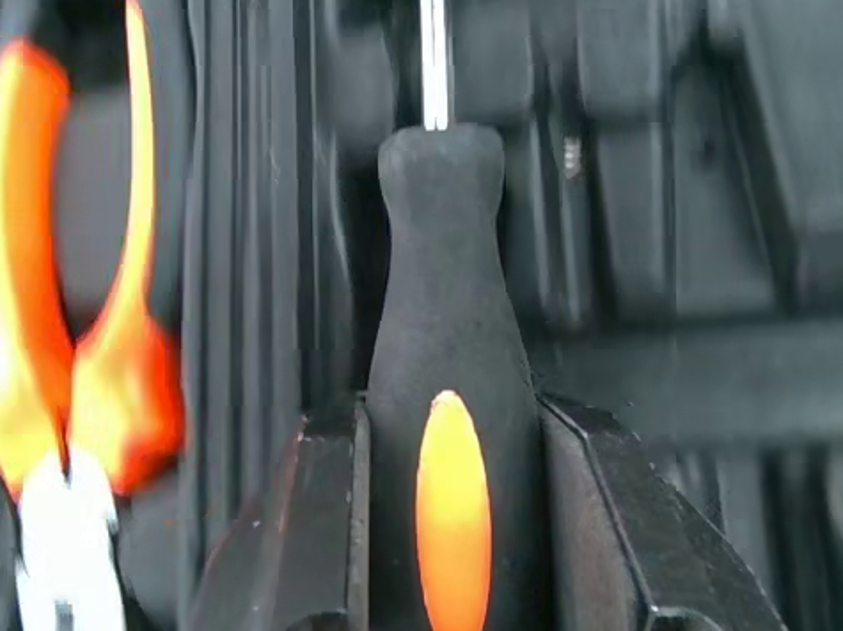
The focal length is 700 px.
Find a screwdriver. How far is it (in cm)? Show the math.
Position in the image: (455, 482)
Endpoints: (372, 368), (528, 363)
Span in pixels = √((528 - 372)² + (368 - 363)²) = 156 px
Physical span ≈ 1.9 cm
Distance from the camera = focal length · physical span / span in pixels = 700 · 1.9 / 156 = 8.5 cm
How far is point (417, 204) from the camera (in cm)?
8.6
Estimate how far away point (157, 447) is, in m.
0.117
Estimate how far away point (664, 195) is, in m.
0.099
